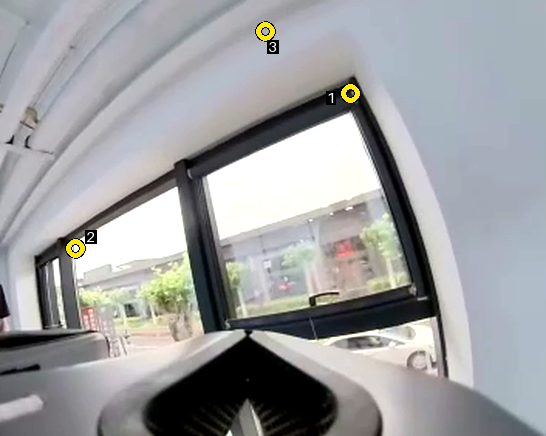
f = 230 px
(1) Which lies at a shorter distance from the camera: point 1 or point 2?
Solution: point 1
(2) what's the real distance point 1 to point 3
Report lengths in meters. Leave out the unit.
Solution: 0.406
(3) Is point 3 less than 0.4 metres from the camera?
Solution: No.
